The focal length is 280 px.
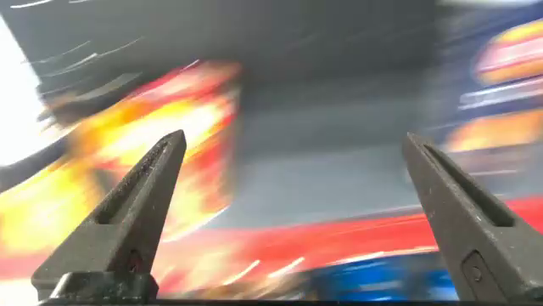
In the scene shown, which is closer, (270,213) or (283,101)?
(270,213)

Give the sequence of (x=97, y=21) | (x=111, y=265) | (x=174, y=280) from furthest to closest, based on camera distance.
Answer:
(x=97, y=21), (x=174, y=280), (x=111, y=265)

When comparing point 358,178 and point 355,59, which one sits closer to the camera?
point 358,178

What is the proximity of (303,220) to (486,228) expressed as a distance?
0.23 m

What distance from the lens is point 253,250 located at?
291 millimetres

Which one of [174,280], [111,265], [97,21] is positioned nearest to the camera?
[111,265]

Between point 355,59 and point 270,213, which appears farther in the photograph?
point 355,59

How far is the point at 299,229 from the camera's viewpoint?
29.6 centimetres

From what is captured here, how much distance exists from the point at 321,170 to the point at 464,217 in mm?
274

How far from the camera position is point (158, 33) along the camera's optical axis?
1.374ft

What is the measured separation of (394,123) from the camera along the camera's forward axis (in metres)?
0.42

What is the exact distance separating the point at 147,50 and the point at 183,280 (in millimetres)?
344

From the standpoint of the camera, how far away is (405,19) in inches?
17.08

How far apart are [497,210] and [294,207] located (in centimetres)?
23.9

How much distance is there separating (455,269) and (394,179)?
10.17 inches

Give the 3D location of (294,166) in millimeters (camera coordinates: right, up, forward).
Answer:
(31, -12, 366)

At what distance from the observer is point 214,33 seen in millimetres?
426

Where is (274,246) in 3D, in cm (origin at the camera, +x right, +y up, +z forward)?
(0.3, -9.4, 29.1)

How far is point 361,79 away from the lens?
0.48 meters

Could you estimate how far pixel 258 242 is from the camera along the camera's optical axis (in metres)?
0.29

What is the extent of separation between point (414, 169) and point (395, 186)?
0.739ft

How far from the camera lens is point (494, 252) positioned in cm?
7.1

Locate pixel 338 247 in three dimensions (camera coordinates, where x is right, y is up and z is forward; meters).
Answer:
(0.069, -0.094, 0.288)
